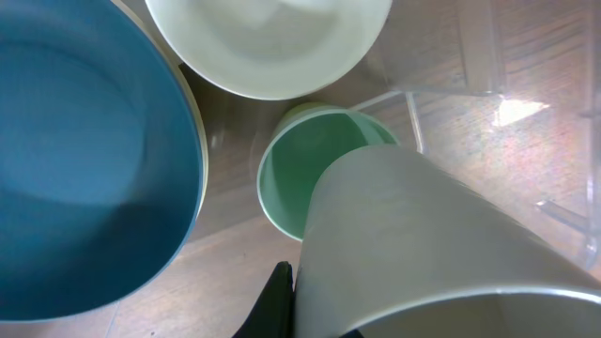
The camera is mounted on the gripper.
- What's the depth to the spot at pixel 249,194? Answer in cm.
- 25.5 cm
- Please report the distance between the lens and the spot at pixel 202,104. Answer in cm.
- 22.3 cm
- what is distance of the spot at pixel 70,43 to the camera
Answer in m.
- 0.175 m
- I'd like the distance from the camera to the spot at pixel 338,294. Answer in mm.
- 64 mm
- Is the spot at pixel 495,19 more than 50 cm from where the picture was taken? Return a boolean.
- false
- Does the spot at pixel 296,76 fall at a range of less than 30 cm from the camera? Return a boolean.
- true
